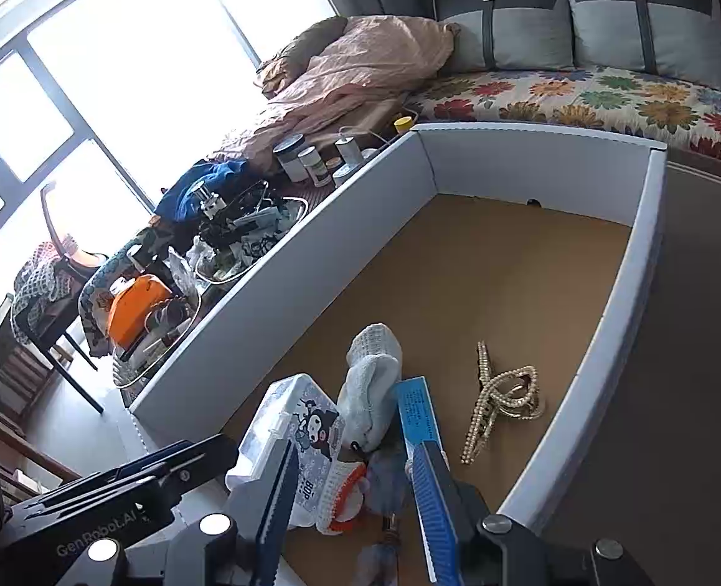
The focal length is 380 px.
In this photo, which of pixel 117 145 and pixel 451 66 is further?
pixel 117 145

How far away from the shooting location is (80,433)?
143.5 centimetres

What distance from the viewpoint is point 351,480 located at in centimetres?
23.4

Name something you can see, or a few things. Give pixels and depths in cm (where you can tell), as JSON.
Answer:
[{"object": "socks", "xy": [374, 375], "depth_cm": 26.3}, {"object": "case", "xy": [296, 425], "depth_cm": 22.5}, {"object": "glasses", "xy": [377, 574]}, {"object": "dark patterned tabletop", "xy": [720, 362]}]

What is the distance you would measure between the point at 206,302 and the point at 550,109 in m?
0.889

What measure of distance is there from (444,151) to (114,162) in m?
2.779

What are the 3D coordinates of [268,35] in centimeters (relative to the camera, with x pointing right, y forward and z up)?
(-75.1, 269.4, 225.3)

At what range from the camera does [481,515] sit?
0.248 ft

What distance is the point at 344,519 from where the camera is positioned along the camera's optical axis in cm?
22.4

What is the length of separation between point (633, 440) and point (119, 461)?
1.572 m

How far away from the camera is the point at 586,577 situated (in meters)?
0.053

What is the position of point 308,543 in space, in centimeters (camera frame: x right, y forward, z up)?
(-3.9, 24.2, -18.6)

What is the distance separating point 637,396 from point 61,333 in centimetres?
185.4

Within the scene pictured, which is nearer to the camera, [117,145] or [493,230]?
[493,230]

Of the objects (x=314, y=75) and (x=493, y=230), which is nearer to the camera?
(x=493, y=230)

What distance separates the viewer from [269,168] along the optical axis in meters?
0.985

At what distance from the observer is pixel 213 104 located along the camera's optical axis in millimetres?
2713

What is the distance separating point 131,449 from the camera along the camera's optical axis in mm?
250
